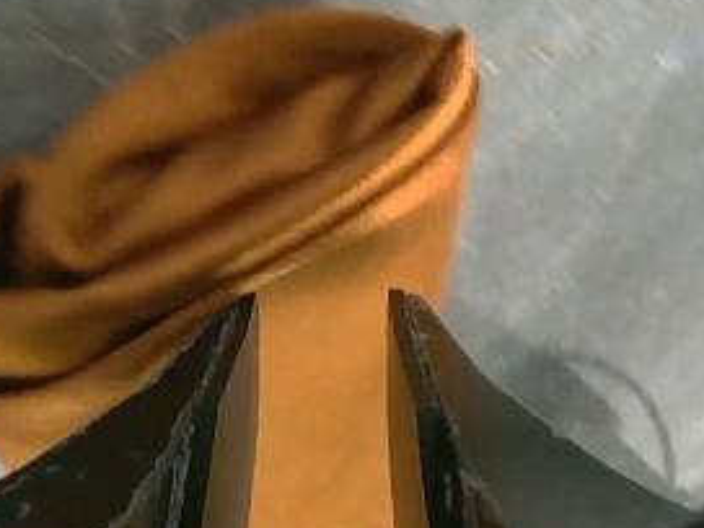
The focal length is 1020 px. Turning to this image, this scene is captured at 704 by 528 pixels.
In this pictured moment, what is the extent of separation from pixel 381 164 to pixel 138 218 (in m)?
0.034

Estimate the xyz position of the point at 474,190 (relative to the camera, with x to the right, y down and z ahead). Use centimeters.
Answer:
(2.6, -1.6, 21.3)

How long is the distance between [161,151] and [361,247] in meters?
0.035

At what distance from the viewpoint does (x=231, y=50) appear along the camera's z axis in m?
0.138

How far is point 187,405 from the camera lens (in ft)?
0.335

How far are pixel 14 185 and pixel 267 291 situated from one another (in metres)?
0.040

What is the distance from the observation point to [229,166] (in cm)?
13.9

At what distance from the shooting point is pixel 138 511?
74 millimetres

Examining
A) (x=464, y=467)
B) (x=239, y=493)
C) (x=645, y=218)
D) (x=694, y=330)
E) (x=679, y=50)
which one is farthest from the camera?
(x=694, y=330)

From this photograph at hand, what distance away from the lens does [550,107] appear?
0.212m

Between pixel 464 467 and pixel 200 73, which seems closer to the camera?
pixel 464 467

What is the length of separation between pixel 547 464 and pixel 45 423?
3.15 inches

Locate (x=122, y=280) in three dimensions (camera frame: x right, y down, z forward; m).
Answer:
(-0.030, 0.002, 0.134)

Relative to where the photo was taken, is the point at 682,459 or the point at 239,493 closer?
the point at 239,493

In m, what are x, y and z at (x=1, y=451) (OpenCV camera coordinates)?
(-0.052, 0.028, 0.150)

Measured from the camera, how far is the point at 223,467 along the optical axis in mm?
108

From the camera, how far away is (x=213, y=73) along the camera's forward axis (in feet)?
0.451

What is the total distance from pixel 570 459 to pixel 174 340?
67 millimetres

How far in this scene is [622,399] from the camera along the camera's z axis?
1.202 ft

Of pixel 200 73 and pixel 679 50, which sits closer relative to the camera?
pixel 200 73

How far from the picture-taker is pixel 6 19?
0.391 feet

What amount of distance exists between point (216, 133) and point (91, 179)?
18mm

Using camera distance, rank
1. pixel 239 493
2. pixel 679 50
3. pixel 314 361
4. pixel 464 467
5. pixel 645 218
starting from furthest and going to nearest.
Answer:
pixel 645 218
pixel 679 50
pixel 314 361
pixel 239 493
pixel 464 467
